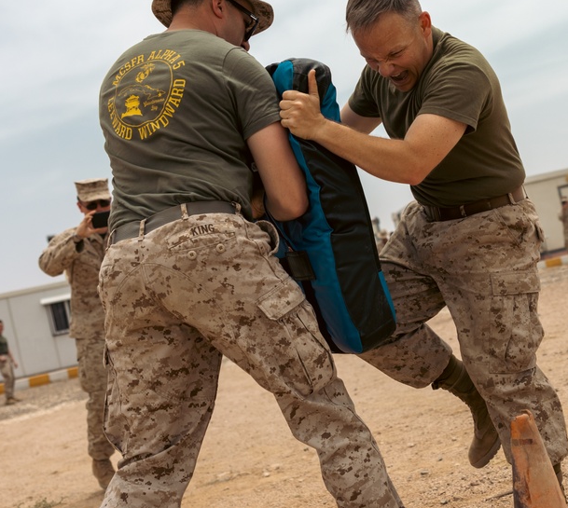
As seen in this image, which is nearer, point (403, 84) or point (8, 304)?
point (403, 84)

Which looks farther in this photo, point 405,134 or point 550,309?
point 550,309

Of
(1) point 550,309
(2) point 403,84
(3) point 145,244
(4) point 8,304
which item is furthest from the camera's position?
(4) point 8,304

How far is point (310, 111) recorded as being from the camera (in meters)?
3.07

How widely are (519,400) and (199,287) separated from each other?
146 centimetres

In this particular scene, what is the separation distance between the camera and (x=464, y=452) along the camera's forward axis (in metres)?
5.61

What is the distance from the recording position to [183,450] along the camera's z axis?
3.09 m

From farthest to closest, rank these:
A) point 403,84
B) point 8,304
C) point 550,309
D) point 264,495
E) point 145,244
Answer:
1. point 8,304
2. point 550,309
3. point 264,495
4. point 403,84
5. point 145,244

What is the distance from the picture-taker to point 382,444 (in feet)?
21.4

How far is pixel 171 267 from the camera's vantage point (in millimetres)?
2891

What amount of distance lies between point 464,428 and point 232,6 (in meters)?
3.97

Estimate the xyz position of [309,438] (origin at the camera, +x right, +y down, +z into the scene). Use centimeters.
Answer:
(9, 63, 304)

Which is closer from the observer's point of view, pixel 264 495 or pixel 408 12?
pixel 408 12

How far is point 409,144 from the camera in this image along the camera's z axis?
127 inches

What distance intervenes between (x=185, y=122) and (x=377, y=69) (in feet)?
3.10

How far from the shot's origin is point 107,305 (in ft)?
10.1

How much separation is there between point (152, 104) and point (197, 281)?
2.24ft

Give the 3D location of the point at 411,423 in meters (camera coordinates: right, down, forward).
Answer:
(1.01, 1.35, 7.09)

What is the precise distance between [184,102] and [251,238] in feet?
1.78

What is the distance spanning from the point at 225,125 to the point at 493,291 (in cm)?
131

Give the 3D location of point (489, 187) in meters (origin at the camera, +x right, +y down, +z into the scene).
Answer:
(0.84, -0.27, 3.68)

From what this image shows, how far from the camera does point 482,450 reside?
413 cm

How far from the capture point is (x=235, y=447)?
329 inches
